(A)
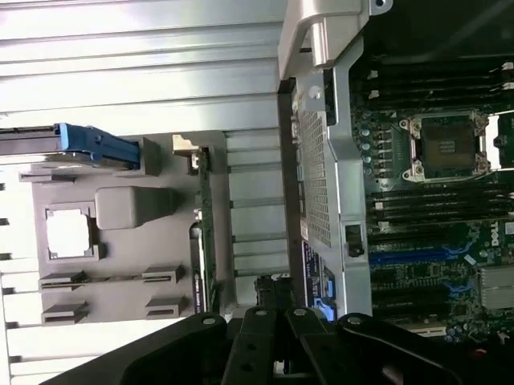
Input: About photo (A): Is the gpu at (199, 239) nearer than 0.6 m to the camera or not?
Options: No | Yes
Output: Yes
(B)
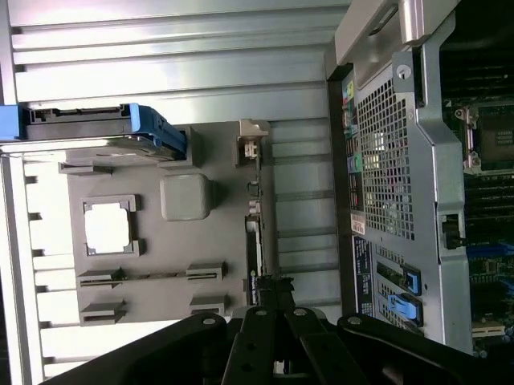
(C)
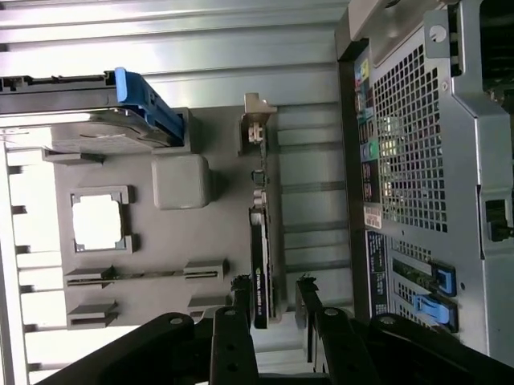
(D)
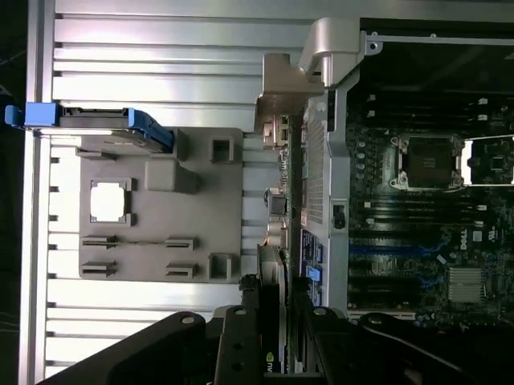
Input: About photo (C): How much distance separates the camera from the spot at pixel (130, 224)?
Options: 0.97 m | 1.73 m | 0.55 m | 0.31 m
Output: 0.31 m
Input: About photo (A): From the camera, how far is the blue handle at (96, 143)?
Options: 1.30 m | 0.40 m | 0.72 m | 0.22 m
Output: 0.22 m
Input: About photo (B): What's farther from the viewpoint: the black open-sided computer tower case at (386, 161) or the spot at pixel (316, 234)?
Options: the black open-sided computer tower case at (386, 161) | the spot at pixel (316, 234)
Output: the spot at pixel (316, 234)
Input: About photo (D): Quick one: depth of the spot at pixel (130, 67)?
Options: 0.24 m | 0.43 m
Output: 0.43 m
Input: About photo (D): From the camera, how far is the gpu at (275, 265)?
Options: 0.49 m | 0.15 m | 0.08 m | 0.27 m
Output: 0.15 m
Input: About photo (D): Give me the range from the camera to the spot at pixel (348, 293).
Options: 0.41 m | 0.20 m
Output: 0.41 m
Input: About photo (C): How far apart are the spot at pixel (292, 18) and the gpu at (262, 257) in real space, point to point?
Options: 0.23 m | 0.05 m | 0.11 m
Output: 0.23 m
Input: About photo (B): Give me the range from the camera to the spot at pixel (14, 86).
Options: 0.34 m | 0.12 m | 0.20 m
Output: 0.34 m
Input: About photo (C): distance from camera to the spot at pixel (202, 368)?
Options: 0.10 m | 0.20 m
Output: 0.10 m
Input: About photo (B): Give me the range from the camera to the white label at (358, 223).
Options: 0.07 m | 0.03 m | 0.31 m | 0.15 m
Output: 0.31 m
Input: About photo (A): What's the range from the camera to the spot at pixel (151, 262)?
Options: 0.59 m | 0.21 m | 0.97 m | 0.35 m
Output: 0.35 m
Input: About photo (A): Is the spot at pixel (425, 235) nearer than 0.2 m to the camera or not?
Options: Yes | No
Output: No
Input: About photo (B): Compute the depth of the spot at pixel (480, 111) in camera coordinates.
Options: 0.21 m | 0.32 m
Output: 0.32 m
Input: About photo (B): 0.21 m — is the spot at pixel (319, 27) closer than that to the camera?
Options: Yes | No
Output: No
